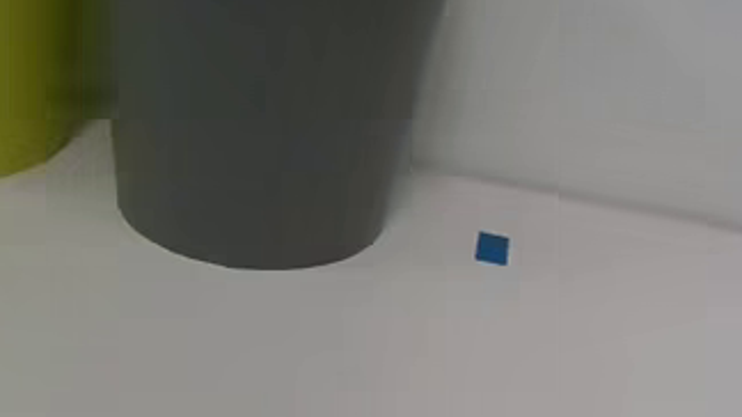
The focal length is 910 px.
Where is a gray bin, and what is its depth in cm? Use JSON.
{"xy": [273, 14], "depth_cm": 40.1}
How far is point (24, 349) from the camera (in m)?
0.383
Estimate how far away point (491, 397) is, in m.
0.405
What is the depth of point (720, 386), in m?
0.444
